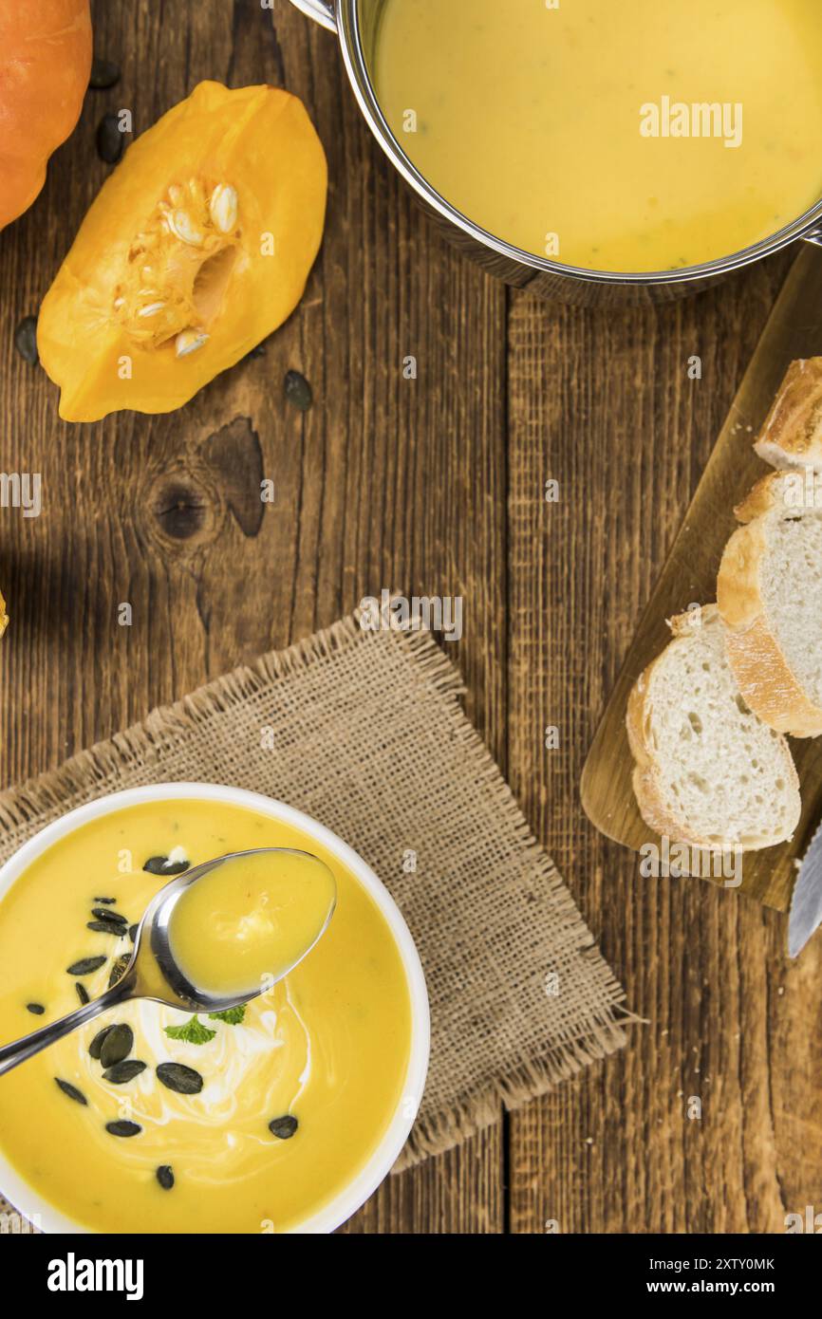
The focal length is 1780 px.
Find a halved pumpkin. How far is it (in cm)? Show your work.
Position in the image: (188, 253)
Opposite edges: (66, 419), (296, 98)
Apparent span = √((296 − 66)² + (419 − 98)²) = 395 px
Actual span ≈ 13.2 cm
Depth = focal length × actual span / apparent span = 1780 × 13.2 / 395 = 59.5 cm
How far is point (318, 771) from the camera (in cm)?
62.0
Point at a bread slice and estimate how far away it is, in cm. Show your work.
Position in the image: (706, 750)
Opposite edges: (672, 620), (743, 849)
Apparent span = √((743 − 672)² + (849 − 620)²) = 240 px
Actual span ≈ 8.3 cm
Depth = focal length × actual span / apparent span = 1780 × 8.3 / 240 = 61.6 cm
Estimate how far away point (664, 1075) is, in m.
0.628
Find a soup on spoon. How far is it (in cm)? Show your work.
Position in the image: (250, 920)
Opposite edges: (178, 968), (327, 868)
Apparent span = √((327 − 178)² + (968 − 868)²) = 179 px
Actual span ≈ 5.6 cm
Depth = focal length × actual span / apparent span = 1780 × 5.6 / 179 = 55.7 cm
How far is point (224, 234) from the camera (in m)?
0.588
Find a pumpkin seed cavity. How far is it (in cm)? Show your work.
Position in the image: (181, 267)
Opposite edges: (149, 345), (207, 182)
Apparent span = √((207 − 149)² + (345 − 182)²) = 173 px
Actual span ≈ 5.7 cm
Depth = focal length × actual span / apparent span = 1780 × 5.7 / 173 = 58.6 cm
